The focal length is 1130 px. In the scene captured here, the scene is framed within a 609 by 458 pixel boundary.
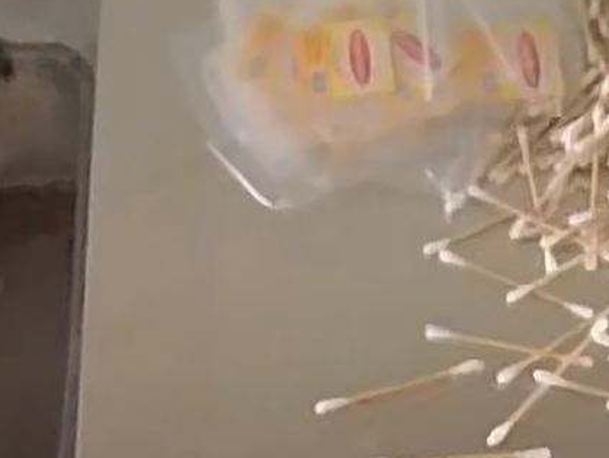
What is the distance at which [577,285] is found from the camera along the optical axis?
479 mm

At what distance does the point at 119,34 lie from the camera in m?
0.552

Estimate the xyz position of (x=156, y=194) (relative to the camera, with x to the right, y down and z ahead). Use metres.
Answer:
(-0.066, -0.016, 0.509)

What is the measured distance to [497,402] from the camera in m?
0.466

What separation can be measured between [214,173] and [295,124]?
4.3cm

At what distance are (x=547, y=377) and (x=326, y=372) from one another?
9.3 centimetres

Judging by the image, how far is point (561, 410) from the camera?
46.0cm

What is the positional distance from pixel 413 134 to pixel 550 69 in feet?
0.229

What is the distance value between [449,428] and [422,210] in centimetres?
9.7

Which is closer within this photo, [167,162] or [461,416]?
[461,416]

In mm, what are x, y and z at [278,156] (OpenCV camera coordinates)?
(-12, -32, 504)

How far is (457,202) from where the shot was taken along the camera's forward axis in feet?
1.633

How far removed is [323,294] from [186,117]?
4.19 inches

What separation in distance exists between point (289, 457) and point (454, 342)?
8.4 cm

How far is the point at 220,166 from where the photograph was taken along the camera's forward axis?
513 millimetres

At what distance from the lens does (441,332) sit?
482mm

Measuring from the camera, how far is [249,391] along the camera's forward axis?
0.478 meters

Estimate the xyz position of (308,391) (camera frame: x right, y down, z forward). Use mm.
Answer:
(2, 68, 478)

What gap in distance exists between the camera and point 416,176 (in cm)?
49.9
